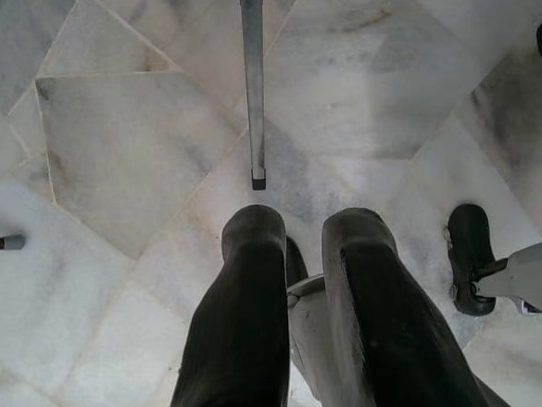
(1) The point at column 399, row 46 — depth, in centimeters? Just the number.
Solution: 62
(2) The marble floor at column 117, row 124 — depth, in centimeters? Just the number.
Solution: 61
(3) The point at column 118, row 307 — depth, in centimeters? Just the number.
Solution: 63
